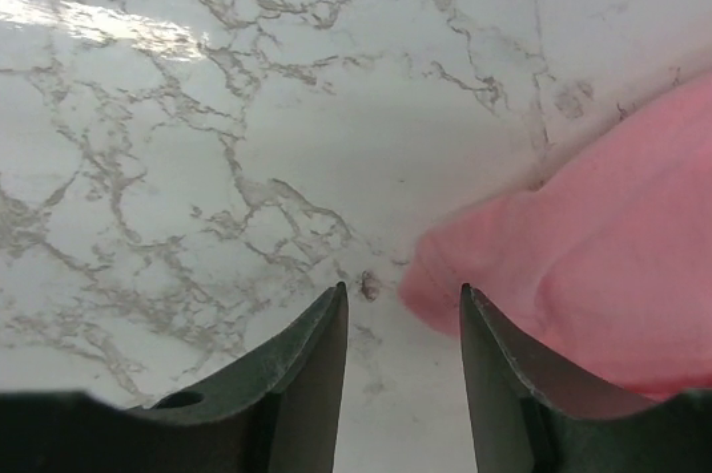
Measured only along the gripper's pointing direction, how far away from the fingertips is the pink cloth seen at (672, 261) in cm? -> 3.2 centimetres
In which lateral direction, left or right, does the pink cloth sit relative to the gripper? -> right
